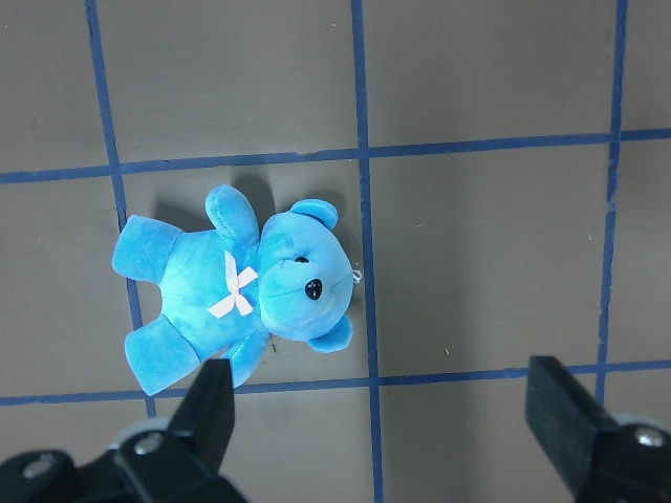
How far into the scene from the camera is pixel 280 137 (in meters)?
0.46

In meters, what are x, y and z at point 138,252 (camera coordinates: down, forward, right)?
(0.001, 0.420, -0.174)

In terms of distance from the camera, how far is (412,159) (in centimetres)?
46.7

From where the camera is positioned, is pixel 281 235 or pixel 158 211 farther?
pixel 158 211

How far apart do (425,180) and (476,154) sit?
55 millimetres

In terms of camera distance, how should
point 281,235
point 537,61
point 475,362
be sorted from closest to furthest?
point 281,235, point 537,61, point 475,362

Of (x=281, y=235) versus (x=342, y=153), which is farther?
(x=342, y=153)

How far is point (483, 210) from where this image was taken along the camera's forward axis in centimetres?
47.5

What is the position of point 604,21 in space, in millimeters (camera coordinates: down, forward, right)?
(-215, 452, 247)

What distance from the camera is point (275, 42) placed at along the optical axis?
1.481 feet

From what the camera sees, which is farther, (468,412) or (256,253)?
(468,412)

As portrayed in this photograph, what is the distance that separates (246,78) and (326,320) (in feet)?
0.78

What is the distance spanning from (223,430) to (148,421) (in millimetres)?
424

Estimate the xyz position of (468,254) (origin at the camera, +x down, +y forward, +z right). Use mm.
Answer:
(3, 481, 127)

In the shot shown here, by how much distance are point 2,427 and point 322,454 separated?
1.101ft

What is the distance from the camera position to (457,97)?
46.0 cm

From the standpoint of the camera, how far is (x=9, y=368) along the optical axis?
0.50 m

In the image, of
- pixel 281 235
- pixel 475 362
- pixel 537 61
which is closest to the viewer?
pixel 281 235

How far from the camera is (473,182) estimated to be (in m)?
0.47

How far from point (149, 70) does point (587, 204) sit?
440 mm

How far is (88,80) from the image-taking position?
0.46 metres

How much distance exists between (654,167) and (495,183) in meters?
0.16

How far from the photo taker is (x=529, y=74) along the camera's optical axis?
0.46m
